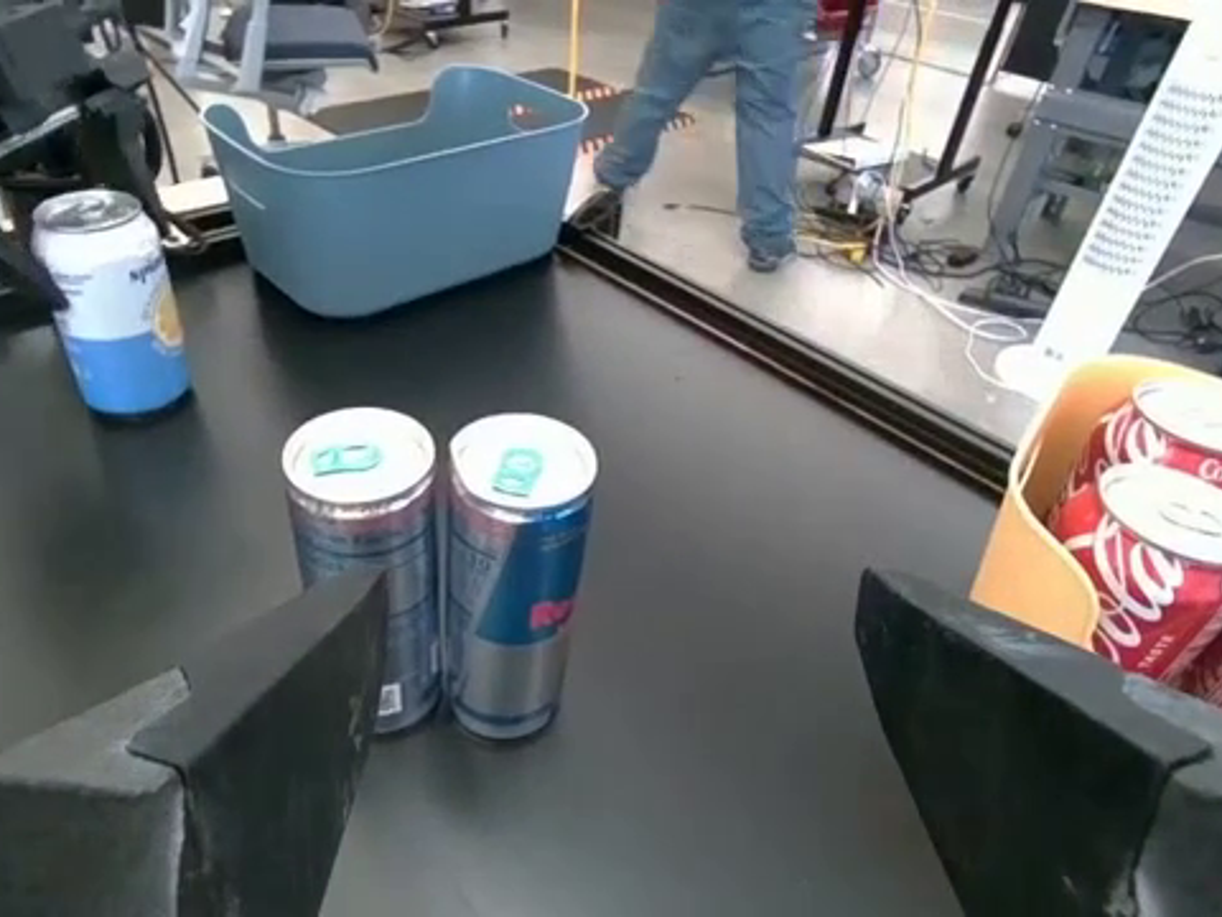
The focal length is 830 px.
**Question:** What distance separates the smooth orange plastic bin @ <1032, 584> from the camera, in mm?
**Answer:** Roughly 316 millimetres.

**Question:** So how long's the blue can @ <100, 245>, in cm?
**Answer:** Roughly 13.3 centimetres.

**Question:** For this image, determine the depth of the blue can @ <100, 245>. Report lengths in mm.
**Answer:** Roughly 452 millimetres.

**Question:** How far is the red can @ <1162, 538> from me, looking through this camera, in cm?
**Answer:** Roughly 29.3 centimetres.

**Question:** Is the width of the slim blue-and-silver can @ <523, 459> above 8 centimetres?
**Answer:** No.

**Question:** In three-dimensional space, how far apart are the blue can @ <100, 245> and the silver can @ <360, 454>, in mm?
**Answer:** Roughly 267 millimetres.

